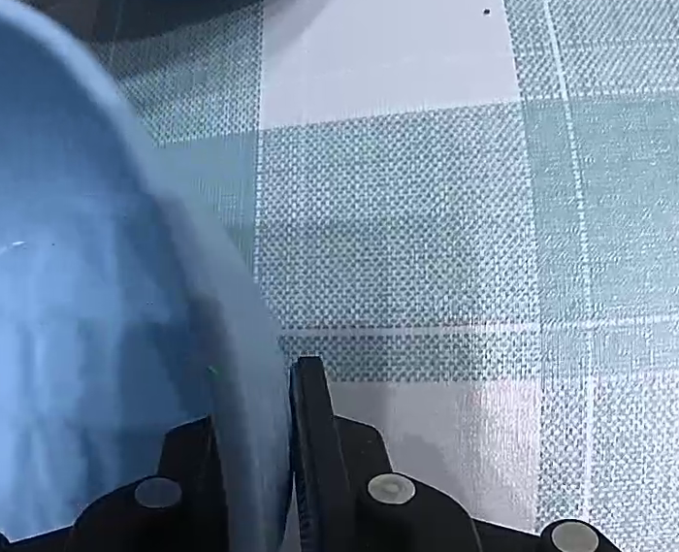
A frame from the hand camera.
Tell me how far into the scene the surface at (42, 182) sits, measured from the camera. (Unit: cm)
about 14.7 centimetres
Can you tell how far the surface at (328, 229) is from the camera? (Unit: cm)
about 16.4 centimetres
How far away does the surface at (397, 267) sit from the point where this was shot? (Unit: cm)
about 15.7 centimetres
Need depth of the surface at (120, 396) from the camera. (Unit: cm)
about 15.4 centimetres
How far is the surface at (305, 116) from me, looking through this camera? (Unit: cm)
about 17.2 centimetres
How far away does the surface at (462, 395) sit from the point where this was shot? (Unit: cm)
about 14.7 centimetres
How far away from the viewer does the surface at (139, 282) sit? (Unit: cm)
about 15.3 centimetres
